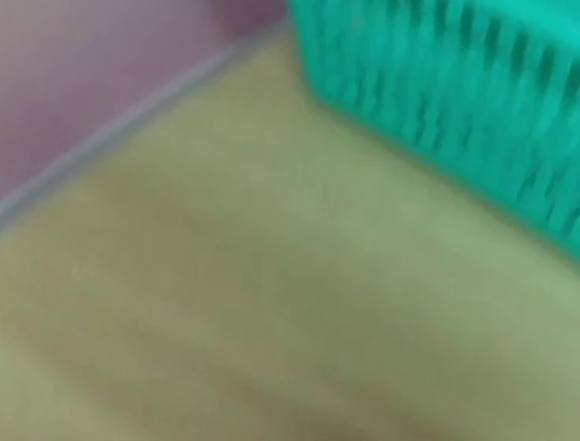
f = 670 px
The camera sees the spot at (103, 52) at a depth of 33cm.
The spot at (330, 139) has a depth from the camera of 29cm.
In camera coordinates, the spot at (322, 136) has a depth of 30cm.
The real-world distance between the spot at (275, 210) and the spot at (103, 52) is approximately 14cm.
